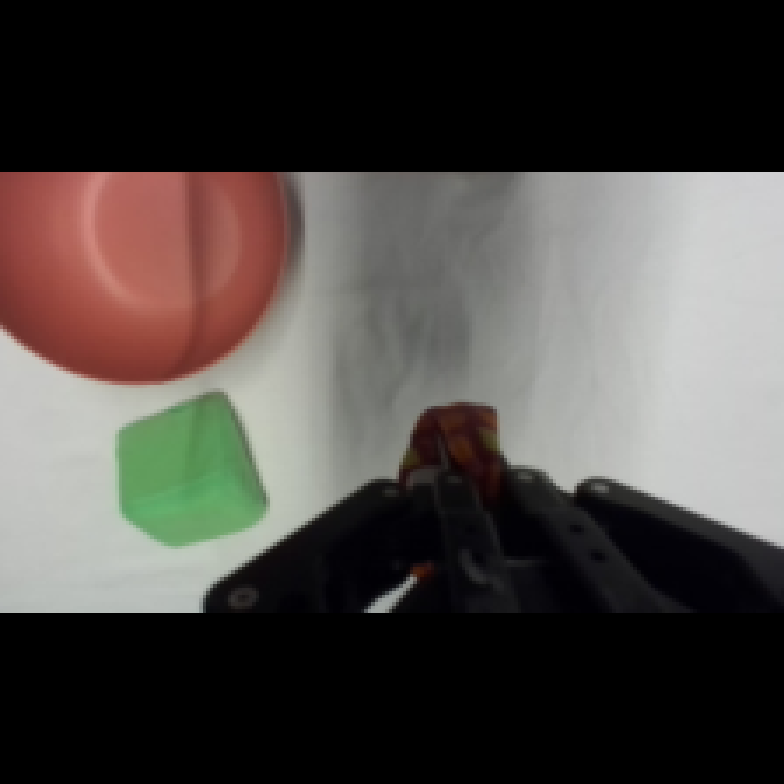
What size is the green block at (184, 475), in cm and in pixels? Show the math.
Actual span ≈ 9.8 cm
Endpoints: (163, 412), (206, 541)
Span in the image = √((206 − 163)² + (541 − 412)²) = 136 px
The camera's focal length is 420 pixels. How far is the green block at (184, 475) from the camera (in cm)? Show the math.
Depth = focal length × actual span / span in the image = 420 × 9.8 / 136 = 30.3 cm
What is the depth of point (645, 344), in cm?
31.4
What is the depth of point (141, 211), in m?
0.27
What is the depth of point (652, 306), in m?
0.31
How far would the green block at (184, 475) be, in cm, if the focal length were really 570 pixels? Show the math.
Depth = focal length × actual span / span in the image = 570 × 9.8 / 136 = 41.1 cm
